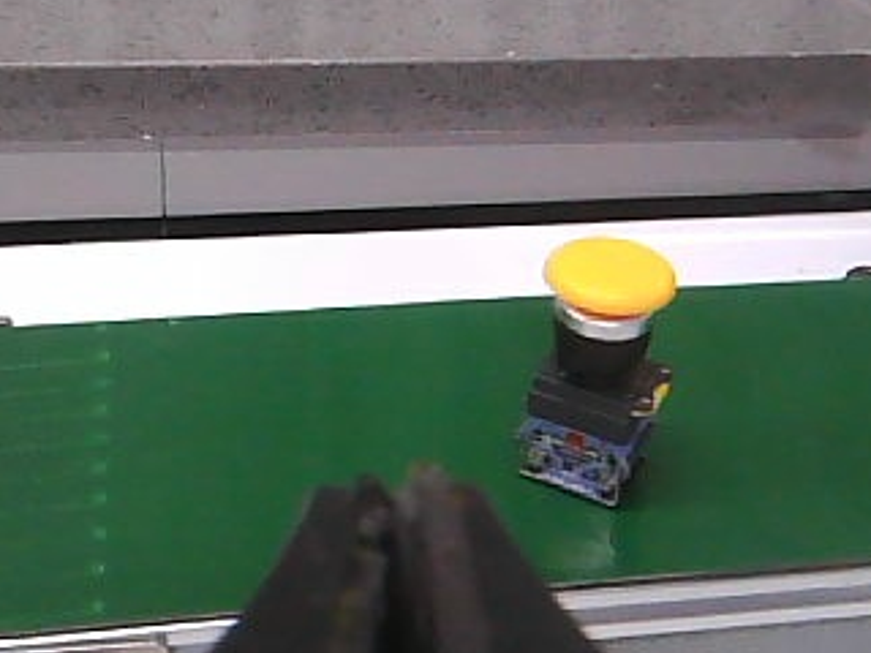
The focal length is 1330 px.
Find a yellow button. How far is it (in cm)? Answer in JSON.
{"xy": [611, 278], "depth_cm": 38.5}
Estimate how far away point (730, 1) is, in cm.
72.4
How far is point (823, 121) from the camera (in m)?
0.687
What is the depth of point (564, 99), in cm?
65.9
